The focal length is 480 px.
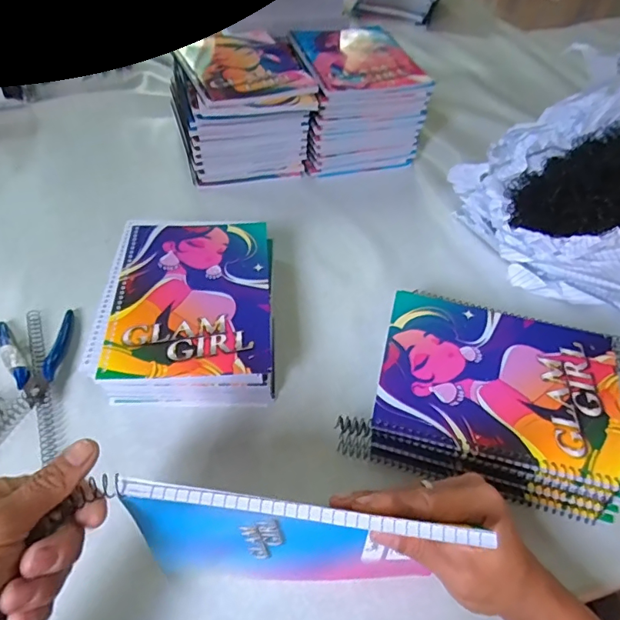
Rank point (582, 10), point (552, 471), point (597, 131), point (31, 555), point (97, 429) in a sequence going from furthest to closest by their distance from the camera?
1. point (582, 10)
2. point (597, 131)
3. point (97, 429)
4. point (552, 471)
5. point (31, 555)

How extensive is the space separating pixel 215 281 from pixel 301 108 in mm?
277

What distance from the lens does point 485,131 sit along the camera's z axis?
0.743 m

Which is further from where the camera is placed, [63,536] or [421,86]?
[421,86]

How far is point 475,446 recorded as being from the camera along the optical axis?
367 mm

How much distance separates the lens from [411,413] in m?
0.381

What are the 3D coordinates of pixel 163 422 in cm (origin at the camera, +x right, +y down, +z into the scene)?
(-13.1, 10.1, 42.7)

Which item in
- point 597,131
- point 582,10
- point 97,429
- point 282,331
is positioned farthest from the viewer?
point 582,10

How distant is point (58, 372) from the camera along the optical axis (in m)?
0.446

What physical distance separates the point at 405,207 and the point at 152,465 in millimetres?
455

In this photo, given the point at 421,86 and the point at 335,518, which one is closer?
the point at 335,518

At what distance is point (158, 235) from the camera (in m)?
0.512

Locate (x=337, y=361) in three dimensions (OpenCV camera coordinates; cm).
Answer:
(2.7, 5.1, 47.4)

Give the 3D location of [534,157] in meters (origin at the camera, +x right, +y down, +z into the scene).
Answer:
(0.278, -0.189, 0.593)

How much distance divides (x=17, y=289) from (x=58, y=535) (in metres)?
0.376

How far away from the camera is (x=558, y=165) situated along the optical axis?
60.2 centimetres

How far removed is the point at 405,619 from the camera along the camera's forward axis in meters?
0.335

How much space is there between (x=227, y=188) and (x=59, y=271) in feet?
0.793

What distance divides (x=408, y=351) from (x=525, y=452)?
12.0 cm

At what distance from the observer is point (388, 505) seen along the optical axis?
257 millimetres

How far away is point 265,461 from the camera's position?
40.8 centimetres

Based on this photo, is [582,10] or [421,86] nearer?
[421,86]

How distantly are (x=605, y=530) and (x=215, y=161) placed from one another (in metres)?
0.580
